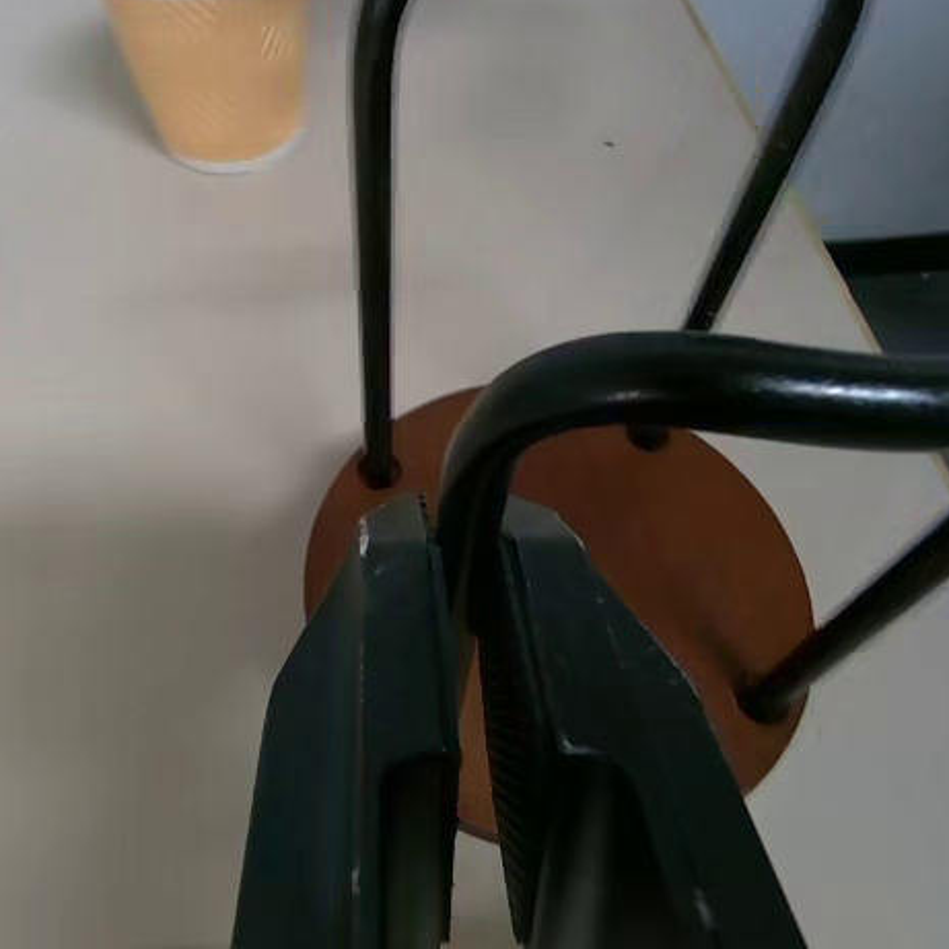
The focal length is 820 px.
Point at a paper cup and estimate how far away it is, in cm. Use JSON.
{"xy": [211, 31], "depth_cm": 24.4}
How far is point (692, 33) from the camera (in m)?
0.32
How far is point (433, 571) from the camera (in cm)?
7.5
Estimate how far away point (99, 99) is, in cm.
31.4
